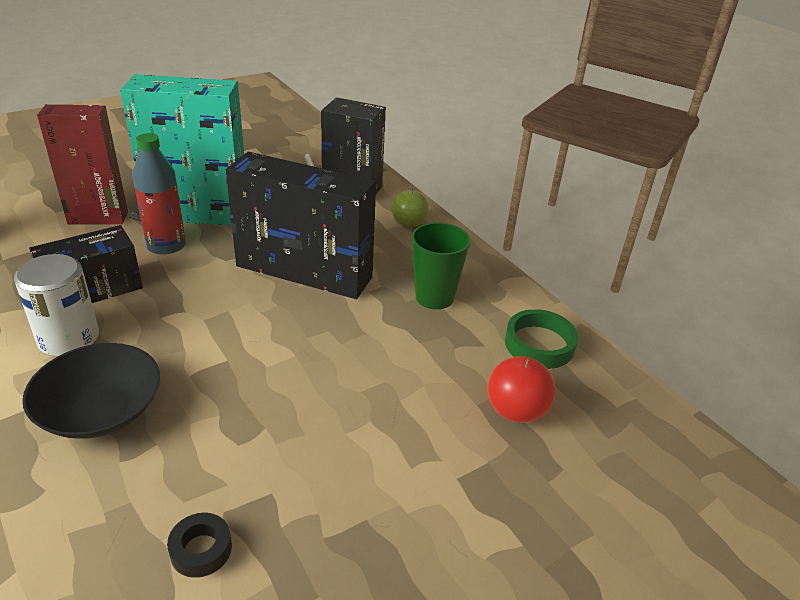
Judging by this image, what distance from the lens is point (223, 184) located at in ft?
3.55

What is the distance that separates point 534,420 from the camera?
2.640ft

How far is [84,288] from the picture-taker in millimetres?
846

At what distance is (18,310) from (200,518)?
1.493ft

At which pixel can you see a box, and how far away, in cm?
(353, 139), 114.8 cm

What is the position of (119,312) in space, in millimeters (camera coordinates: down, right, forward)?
(17, -381, 941)

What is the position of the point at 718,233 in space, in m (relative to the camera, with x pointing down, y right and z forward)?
(-0.240, 1.149, 2.505)

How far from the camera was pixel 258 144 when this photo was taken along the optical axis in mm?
1366

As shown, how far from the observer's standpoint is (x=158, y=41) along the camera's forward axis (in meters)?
3.78

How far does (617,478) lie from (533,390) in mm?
132

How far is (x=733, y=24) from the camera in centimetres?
468.9

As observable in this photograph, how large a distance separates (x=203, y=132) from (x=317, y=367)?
411 mm

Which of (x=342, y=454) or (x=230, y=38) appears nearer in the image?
(x=342, y=454)

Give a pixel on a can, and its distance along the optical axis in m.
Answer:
(57,303), 0.817 m

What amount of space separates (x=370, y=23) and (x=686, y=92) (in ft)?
6.21

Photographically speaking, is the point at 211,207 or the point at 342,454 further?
the point at 211,207

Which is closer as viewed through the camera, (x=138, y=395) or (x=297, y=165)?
(x=138, y=395)

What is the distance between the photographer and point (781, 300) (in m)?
2.20

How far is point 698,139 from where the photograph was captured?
10.340ft
